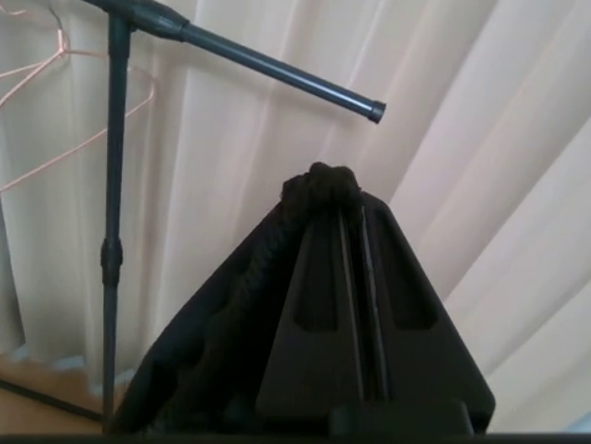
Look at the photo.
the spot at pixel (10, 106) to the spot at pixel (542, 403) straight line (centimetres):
123
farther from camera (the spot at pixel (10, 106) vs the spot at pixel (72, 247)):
spot at pixel (72, 247)
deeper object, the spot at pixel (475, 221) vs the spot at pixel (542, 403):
spot at pixel (542, 403)
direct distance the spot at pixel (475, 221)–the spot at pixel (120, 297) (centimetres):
89
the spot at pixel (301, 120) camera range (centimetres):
65
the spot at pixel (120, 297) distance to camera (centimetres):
107
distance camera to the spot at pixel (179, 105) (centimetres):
67
